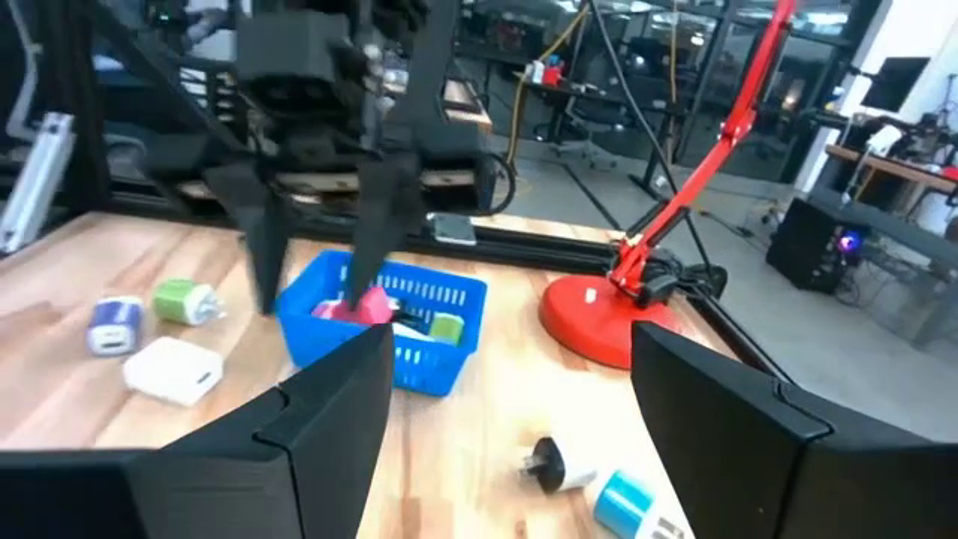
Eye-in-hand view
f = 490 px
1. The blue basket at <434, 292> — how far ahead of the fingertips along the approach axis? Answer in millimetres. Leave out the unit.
317
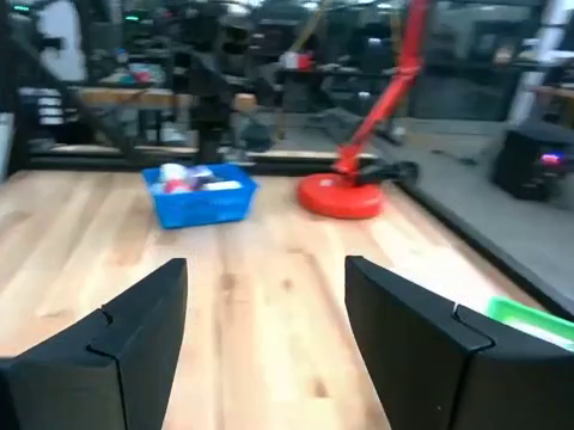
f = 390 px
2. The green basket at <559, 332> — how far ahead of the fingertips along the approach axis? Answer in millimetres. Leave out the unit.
165
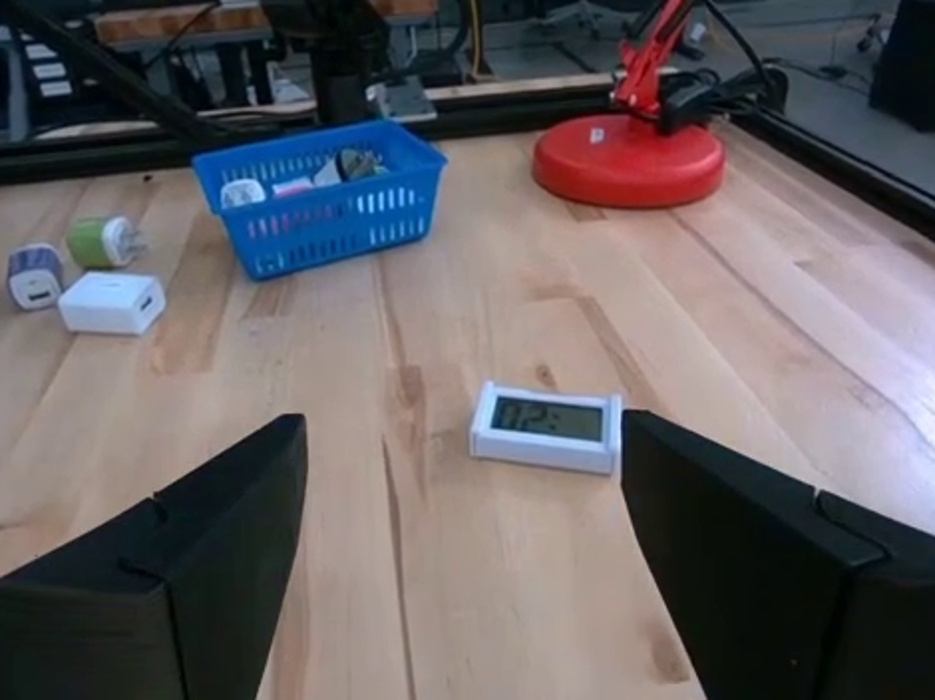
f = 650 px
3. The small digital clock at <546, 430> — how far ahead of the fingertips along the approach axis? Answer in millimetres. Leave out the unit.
149
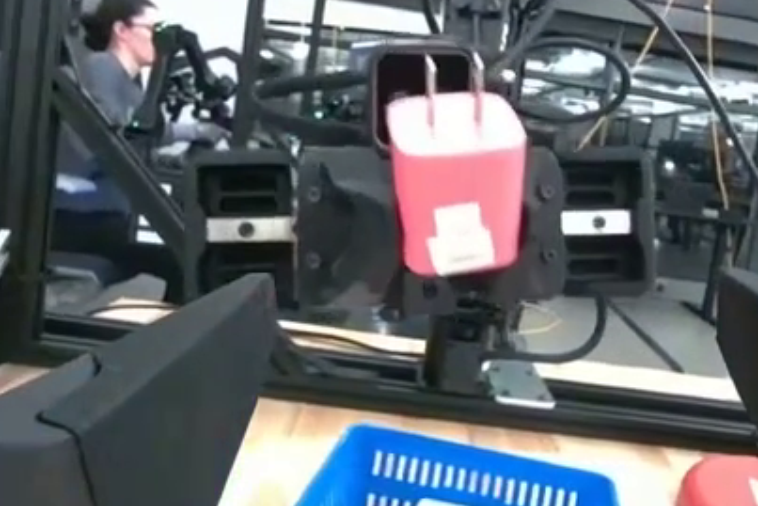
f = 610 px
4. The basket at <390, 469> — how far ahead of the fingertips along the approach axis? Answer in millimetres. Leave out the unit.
176
